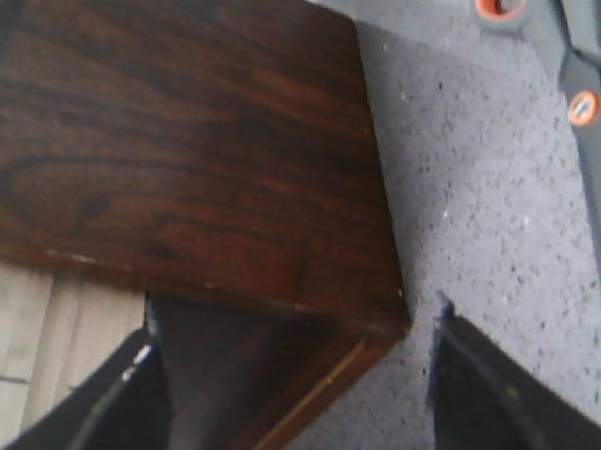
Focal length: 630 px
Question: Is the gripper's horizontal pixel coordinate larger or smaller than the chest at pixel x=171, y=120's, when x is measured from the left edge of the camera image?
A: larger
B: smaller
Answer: A

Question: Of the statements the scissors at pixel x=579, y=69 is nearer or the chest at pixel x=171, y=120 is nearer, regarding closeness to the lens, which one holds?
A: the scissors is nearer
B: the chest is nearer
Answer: A

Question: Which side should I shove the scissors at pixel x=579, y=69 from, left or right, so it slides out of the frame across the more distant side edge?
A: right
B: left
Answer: A

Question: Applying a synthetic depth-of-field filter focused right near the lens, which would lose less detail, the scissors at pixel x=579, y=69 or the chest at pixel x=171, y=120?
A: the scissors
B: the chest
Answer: A

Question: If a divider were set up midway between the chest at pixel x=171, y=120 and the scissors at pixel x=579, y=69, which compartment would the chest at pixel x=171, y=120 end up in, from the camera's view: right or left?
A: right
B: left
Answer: B

